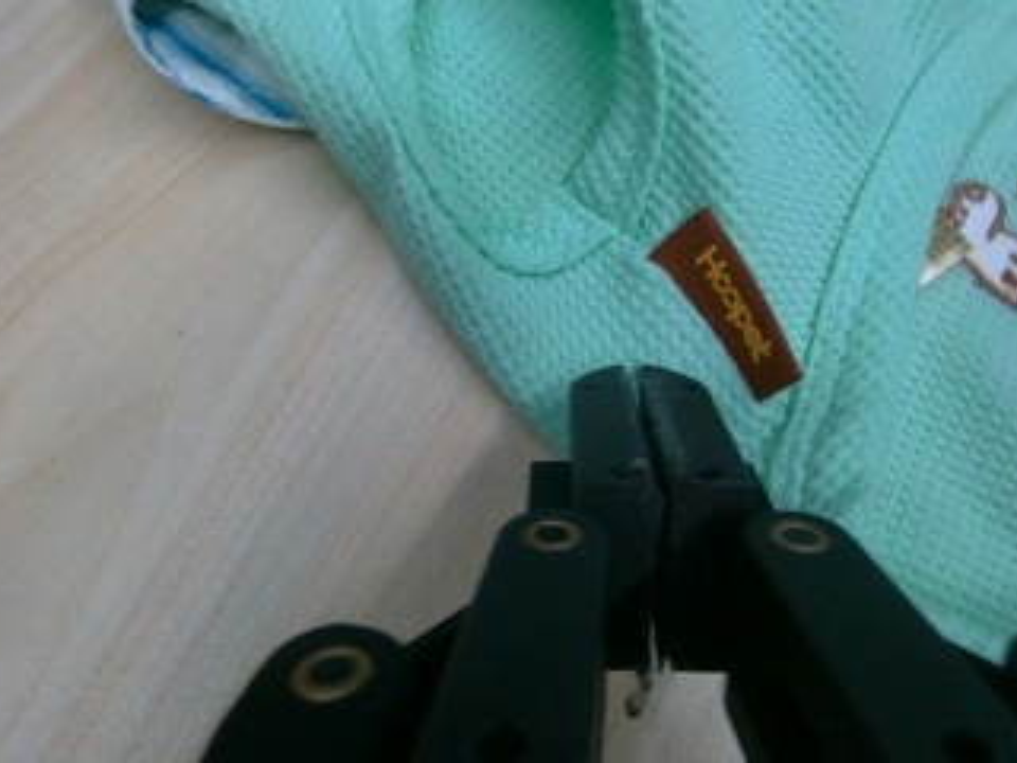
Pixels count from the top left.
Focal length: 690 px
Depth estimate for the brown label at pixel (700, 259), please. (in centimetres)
Looks like 10.8 cm.

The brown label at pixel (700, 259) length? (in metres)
0.030 m or so.

